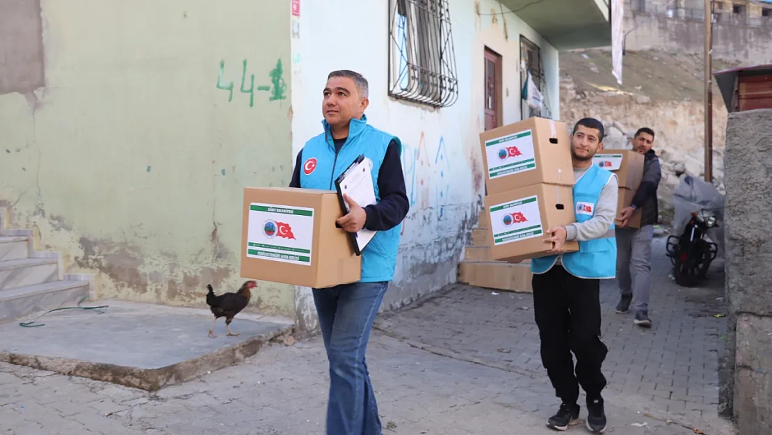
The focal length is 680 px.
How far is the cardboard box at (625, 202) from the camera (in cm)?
666.8
